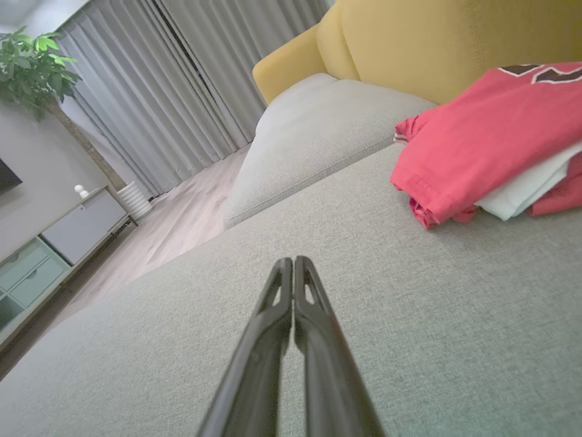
1. Which object, the surface at 33,113 or the surface at 535,102, has more distance to the camera?
My answer is the surface at 33,113.
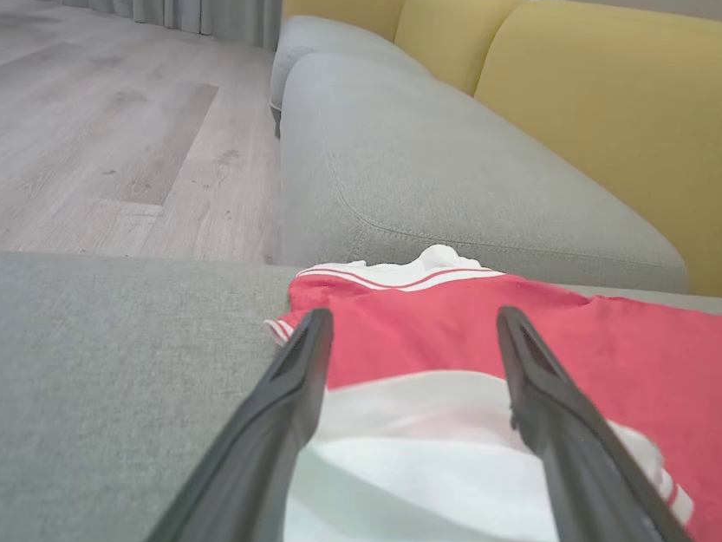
2. Which object, the surface at 691,169 or the surface at 459,286, has more distance to the camera?
My answer is the surface at 691,169.
